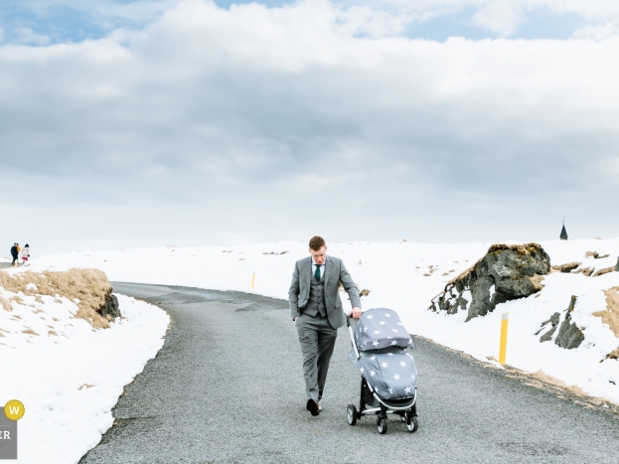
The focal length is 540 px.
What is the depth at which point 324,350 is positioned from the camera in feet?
23.6

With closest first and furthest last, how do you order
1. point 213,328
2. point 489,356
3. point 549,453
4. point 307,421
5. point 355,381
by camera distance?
point 549,453 → point 307,421 → point 355,381 → point 489,356 → point 213,328

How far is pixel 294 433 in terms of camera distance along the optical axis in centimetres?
627

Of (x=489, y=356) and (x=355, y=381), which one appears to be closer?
(x=355, y=381)

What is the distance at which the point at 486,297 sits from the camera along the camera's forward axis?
16035 mm

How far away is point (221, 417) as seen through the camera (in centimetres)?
696

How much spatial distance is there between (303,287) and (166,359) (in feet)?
17.3

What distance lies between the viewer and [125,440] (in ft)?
19.8

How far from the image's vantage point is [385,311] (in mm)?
6695

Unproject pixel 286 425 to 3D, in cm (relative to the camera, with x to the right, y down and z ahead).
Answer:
(-28, 239, 660)

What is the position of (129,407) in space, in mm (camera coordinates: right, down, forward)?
(-2508, 2454, 7432)

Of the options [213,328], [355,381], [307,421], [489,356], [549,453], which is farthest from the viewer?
[213,328]

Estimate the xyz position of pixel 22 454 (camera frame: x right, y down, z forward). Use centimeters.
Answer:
(-302, 234, 559)

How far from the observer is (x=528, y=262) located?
15863 millimetres

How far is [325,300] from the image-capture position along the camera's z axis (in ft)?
23.1

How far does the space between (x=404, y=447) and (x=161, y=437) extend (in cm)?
275

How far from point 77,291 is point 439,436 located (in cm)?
1316

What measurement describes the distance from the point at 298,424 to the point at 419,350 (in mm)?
6264

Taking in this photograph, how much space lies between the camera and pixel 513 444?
5.98 metres

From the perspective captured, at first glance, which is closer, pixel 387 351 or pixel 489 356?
pixel 387 351

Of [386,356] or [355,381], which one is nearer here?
[386,356]

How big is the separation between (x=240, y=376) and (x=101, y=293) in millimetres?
9005

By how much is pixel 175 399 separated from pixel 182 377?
63.1 inches
